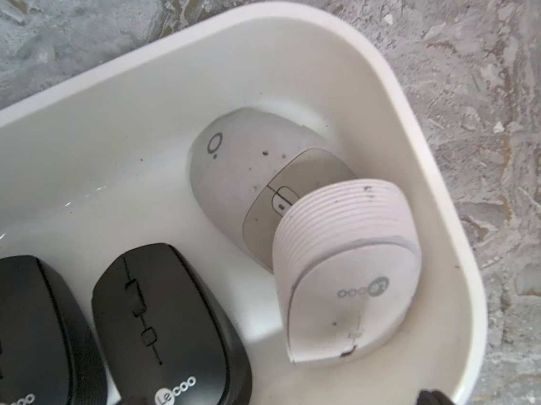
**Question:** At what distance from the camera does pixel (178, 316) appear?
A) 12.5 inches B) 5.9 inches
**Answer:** B) 5.9 inches

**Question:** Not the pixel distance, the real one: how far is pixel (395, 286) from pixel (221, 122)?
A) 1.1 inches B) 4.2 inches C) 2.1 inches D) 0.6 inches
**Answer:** B) 4.2 inches

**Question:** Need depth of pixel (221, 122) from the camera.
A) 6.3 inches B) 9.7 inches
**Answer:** A) 6.3 inches

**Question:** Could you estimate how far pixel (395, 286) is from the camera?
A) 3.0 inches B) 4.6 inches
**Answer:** B) 4.6 inches

